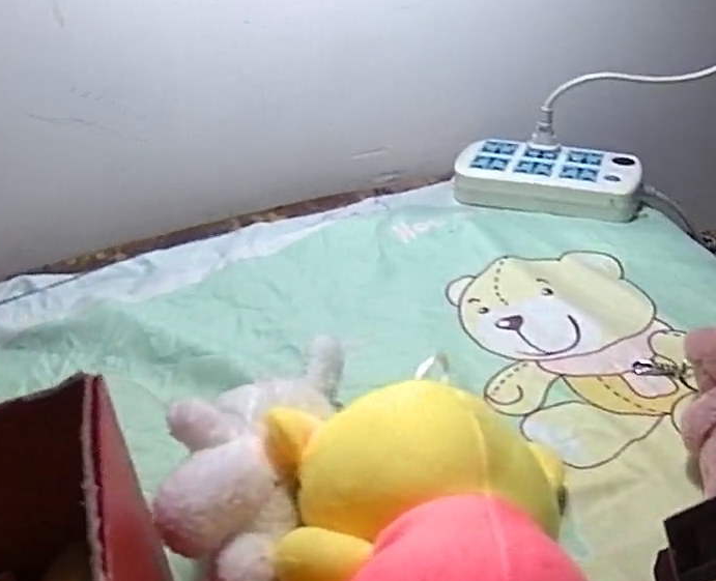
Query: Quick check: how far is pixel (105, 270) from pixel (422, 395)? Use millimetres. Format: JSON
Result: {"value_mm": 388}
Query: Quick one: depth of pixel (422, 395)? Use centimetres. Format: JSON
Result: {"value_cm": 33.8}
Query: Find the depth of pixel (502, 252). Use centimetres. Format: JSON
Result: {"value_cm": 61.1}
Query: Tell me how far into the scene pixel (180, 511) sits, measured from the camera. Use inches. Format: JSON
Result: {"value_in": 11.7}
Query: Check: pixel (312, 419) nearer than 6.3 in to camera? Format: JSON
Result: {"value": false}
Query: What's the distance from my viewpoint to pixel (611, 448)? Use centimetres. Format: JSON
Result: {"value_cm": 41.4}
